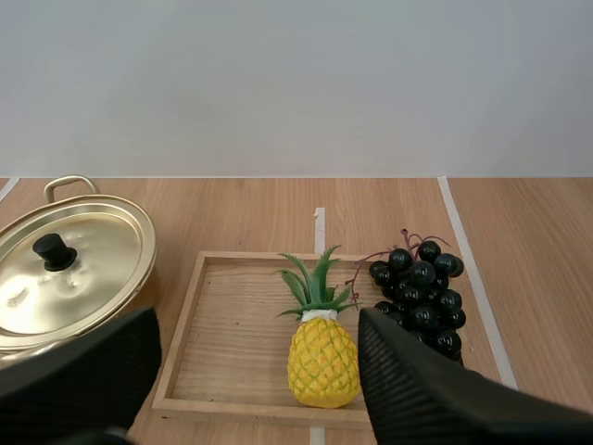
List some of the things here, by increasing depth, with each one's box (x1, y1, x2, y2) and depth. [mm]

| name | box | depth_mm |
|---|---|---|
| yellow toy pineapple | [280, 246, 360, 408] | 258 |
| black grape bunch | [346, 229, 466, 365] | 312 |
| gold metal pot | [0, 175, 157, 353] | 316 |
| wooden tray | [153, 252, 384, 429] | 324 |

